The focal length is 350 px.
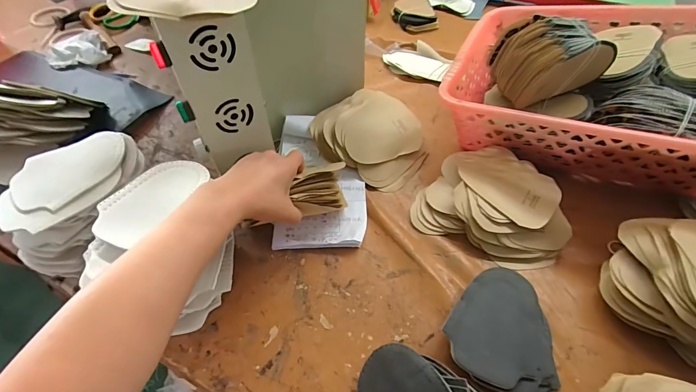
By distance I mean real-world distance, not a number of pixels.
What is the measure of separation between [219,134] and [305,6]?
0.684 feet

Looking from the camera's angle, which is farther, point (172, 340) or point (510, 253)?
point (510, 253)

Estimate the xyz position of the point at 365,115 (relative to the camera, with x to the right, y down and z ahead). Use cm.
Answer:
(2.7, -12.8, 55.8)

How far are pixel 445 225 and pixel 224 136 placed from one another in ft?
1.065

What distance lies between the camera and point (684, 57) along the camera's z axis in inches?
20.38

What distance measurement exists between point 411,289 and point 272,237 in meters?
0.203

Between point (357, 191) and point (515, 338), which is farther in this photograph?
point (357, 191)

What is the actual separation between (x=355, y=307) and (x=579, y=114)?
1.335ft

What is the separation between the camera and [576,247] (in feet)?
1.570

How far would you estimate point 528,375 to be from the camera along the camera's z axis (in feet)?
1.206

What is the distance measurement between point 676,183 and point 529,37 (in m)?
0.263

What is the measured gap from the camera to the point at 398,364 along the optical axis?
36.0 centimetres

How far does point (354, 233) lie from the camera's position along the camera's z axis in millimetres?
484

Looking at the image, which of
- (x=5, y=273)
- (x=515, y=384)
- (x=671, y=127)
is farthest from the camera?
(x=5, y=273)

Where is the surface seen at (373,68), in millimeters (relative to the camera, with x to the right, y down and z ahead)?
(53, -268, 741)

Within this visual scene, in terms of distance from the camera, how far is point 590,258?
0.468 metres

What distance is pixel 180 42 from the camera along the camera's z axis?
0.354m

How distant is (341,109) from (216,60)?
0.220 m

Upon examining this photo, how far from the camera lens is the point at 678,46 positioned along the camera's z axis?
535 millimetres

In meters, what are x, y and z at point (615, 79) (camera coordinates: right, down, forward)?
(0.385, -0.168, 0.509)

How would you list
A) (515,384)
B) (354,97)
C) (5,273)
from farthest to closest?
(5,273) → (354,97) → (515,384)

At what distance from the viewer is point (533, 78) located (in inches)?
17.88

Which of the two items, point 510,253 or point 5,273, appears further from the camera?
point 5,273
